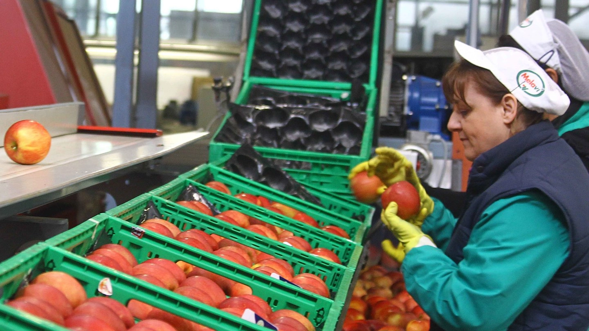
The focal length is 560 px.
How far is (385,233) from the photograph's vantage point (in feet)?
13.7

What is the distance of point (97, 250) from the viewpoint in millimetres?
1670

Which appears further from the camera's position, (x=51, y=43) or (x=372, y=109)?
(x=51, y=43)

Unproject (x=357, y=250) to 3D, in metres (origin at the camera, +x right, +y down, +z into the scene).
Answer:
(0.27, 0.36, 2.39)

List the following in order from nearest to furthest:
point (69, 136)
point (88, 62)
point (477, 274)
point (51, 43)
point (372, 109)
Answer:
point (477, 274), point (69, 136), point (372, 109), point (51, 43), point (88, 62)

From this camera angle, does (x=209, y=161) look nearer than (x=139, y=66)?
Yes

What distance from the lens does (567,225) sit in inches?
62.9

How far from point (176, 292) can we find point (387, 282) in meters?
1.99

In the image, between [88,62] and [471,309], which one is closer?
[471,309]

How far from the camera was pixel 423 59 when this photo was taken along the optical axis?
9133mm

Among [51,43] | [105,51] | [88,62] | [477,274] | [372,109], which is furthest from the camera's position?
[105,51]

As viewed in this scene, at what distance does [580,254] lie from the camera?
1633 mm

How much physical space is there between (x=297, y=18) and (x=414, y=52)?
18.3ft

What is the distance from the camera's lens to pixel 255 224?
2549 mm

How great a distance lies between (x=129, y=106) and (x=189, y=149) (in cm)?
160

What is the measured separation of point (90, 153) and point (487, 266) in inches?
68.0

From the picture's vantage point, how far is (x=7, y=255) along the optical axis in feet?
6.04

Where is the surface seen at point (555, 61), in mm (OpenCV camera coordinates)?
(925, -368, 1993)

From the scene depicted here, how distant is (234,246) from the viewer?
6.81ft

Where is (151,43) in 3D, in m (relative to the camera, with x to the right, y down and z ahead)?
(-1.30, -1.11, 5.12)

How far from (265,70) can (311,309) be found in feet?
11.3

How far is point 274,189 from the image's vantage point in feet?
10.1

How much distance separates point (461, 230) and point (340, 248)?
0.69 m
